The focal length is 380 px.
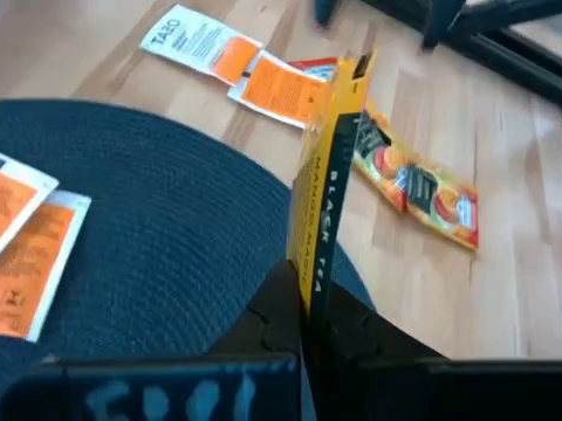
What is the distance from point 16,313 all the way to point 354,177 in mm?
238

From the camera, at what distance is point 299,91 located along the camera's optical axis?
0.320m

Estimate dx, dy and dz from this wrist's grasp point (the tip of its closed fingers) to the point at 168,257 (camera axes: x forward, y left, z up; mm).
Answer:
(109, 72, -8)

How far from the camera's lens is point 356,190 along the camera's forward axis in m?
0.298

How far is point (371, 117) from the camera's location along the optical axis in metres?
0.338

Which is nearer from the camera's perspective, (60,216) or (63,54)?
(60,216)

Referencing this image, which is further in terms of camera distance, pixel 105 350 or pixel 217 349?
pixel 105 350

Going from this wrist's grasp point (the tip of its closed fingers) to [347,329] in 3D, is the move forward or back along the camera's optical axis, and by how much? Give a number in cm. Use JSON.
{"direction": "back", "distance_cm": 4.0}

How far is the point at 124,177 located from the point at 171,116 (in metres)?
0.062

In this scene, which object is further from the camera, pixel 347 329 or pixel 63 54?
pixel 63 54

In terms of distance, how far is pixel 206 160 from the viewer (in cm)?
25.9

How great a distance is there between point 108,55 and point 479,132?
35.2cm

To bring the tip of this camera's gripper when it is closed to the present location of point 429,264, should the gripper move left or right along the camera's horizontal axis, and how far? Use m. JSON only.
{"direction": "right", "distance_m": 0.105}

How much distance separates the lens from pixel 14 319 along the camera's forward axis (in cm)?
17.5

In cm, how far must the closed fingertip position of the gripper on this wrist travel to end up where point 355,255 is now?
16.7

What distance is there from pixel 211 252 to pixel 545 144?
0.398 m

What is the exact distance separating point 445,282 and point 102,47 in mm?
310

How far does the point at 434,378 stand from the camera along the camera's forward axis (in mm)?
38

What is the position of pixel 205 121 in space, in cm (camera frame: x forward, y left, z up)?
(27.8, 5.6, 6.6)

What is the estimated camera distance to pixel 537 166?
401 mm

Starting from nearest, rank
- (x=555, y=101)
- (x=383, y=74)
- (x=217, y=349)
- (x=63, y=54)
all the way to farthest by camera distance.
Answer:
(x=217, y=349) < (x=63, y=54) < (x=383, y=74) < (x=555, y=101)

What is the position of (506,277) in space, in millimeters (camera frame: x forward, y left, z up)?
(310, -182, -55)

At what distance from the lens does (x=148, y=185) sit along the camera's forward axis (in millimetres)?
236

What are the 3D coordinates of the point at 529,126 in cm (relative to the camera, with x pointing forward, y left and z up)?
(43.1, -27.8, 9.4)

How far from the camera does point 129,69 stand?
275 millimetres

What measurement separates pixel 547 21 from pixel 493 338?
1.715 feet

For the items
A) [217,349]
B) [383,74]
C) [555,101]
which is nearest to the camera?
[217,349]
